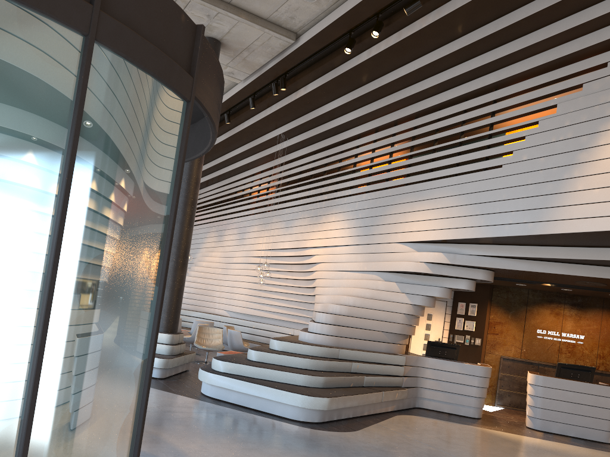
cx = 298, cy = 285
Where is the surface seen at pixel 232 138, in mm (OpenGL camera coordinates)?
(-1799, 3992, -14257)

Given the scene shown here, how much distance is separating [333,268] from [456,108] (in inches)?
156

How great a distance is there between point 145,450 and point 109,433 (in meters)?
2.60

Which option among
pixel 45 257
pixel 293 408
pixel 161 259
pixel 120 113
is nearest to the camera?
pixel 45 257

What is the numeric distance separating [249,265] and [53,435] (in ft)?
42.2

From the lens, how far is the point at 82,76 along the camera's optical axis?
2.01 meters

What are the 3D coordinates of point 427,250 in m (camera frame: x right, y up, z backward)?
(2.20, 0.59, -9.00)

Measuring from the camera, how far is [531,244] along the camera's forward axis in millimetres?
7876

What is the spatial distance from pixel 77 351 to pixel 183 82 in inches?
52.5

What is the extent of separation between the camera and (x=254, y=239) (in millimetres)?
14781

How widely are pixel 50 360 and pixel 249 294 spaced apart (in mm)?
12718

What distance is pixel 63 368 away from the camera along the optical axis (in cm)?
208

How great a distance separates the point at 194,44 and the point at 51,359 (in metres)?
1.64

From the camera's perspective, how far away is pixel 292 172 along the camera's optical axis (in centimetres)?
1354

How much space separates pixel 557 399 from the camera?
339 inches

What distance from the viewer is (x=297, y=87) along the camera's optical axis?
10.8 m

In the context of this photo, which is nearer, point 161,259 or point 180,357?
point 161,259

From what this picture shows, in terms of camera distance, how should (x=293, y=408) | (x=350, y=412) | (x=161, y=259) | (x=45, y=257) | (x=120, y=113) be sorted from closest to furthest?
(x=45, y=257), (x=120, y=113), (x=161, y=259), (x=293, y=408), (x=350, y=412)

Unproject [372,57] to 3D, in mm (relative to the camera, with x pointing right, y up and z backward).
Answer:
(1228, 3800, -8749)

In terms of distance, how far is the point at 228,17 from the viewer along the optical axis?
8.60 metres

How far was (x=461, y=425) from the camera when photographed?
817cm

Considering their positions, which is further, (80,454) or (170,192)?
(170,192)

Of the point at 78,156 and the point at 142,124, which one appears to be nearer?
the point at 78,156
